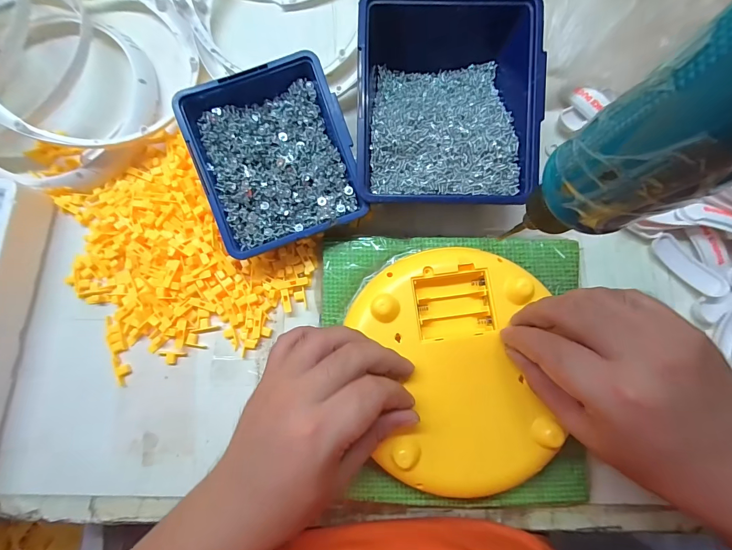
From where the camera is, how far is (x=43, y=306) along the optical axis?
0.308 meters

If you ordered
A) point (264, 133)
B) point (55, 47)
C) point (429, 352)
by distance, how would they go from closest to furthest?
point (429, 352), point (264, 133), point (55, 47)

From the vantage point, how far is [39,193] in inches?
11.89

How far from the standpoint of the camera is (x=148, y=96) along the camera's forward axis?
0.321m

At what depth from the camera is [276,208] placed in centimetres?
28.6

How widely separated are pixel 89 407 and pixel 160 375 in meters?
0.089

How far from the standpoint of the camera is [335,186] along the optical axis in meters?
0.286

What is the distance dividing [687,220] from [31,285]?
0.580 metres

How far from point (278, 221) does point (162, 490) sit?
0.818ft

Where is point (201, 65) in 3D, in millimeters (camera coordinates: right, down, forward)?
(-157, -199, 324)

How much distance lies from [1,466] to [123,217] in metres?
0.234

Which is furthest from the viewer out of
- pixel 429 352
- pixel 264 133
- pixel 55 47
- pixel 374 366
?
pixel 55 47

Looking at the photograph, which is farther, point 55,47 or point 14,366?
point 55,47

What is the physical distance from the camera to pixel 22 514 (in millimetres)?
282

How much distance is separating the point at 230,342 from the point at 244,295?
45mm

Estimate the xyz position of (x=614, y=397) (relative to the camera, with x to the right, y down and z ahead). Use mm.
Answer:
(123, 61, 172)

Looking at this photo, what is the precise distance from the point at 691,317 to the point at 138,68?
556 mm

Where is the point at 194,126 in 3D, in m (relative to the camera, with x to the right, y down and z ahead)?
(-0.137, -0.119, 0.274)

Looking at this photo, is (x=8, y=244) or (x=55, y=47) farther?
(x=55, y=47)

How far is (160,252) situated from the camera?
299 millimetres

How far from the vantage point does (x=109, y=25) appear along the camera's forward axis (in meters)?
0.327

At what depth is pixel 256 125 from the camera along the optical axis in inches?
11.47

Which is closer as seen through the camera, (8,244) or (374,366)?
(374,366)
